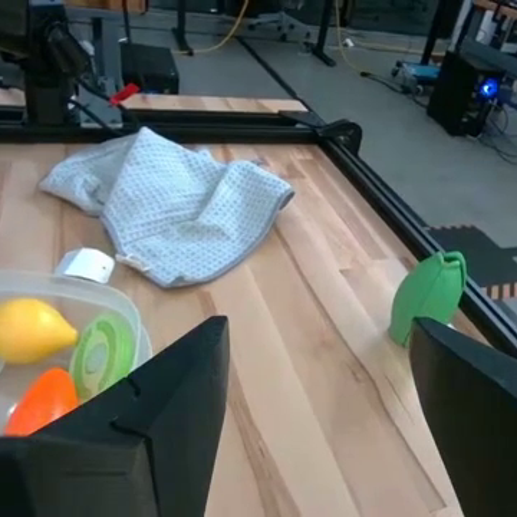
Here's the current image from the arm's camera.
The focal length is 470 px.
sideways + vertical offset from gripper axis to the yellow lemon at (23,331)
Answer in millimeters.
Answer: It's 181 mm to the left and 94 mm down in the gripper's frame.
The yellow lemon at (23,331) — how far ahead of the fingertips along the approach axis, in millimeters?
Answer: 168 mm forward.
